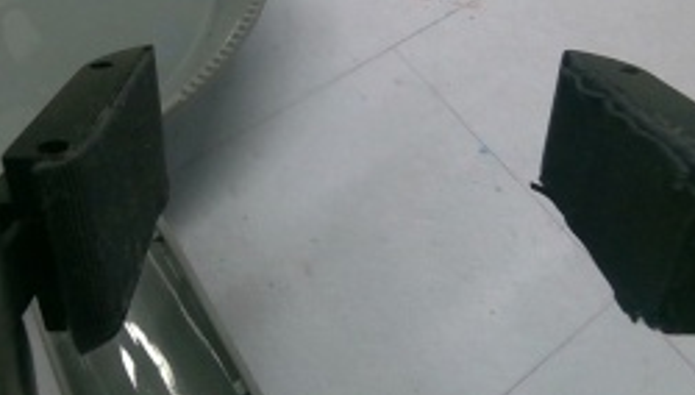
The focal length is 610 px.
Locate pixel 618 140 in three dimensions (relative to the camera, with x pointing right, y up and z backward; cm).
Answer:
(4.0, 0.9, -9.0)

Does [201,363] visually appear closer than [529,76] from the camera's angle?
Yes

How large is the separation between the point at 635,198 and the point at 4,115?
0.160 metres

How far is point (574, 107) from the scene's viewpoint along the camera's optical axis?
0.100m

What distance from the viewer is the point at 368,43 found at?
0.184 m

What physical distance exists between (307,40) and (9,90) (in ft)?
0.291

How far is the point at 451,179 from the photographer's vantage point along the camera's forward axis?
0.548ft

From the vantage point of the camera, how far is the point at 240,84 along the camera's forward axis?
17.5 cm

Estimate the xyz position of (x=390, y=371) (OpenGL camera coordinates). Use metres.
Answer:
(0.010, -0.040, -0.145)

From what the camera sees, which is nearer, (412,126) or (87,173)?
(87,173)

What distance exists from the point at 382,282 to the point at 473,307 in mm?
23

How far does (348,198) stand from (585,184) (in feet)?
0.239

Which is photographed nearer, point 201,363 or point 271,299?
point 201,363

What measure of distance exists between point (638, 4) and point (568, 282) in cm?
10.2

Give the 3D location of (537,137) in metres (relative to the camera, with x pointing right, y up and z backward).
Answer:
(0.054, 0.017, -0.174)

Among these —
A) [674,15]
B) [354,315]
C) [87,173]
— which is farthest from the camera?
[674,15]

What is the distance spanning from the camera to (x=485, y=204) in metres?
0.165

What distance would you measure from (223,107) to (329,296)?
62 millimetres

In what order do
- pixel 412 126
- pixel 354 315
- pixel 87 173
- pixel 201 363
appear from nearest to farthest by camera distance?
pixel 87 173 < pixel 201 363 < pixel 354 315 < pixel 412 126

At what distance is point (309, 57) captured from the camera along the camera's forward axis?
0.181 meters

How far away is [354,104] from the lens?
0.574 ft

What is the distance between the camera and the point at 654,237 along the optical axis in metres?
0.086

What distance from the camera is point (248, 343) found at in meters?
0.145
